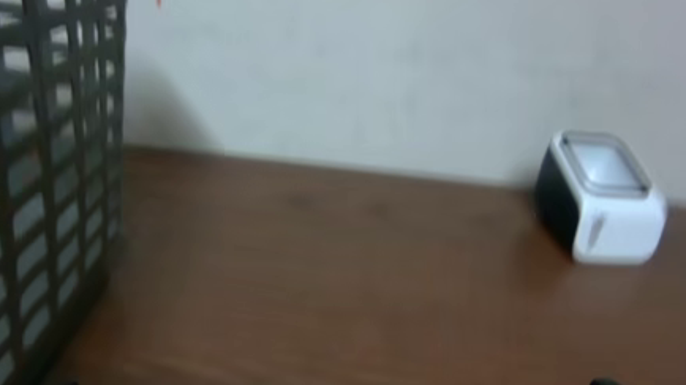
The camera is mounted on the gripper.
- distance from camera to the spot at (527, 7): 54.2 cm
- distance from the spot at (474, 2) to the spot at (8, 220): 47.5 cm
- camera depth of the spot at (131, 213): 47.5 cm
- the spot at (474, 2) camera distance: 53.9 cm
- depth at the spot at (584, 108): 59.0 cm
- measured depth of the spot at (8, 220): 21.4 cm
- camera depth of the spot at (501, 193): 61.1 cm
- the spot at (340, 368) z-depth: 33.3 cm
